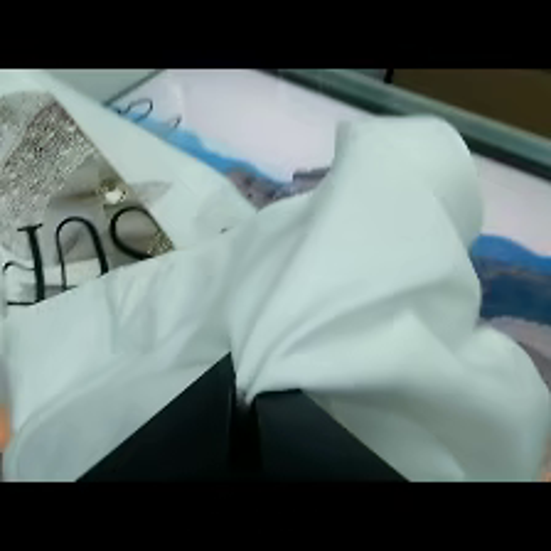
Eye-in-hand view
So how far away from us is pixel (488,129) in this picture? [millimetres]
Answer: Maybe 1024 millimetres.
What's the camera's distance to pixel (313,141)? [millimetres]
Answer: I'd say 1030 millimetres.
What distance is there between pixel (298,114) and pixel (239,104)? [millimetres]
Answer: Best guess: 126 millimetres.
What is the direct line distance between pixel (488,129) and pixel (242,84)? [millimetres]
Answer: It comes to 488 millimetres.
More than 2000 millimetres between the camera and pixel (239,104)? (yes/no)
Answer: no
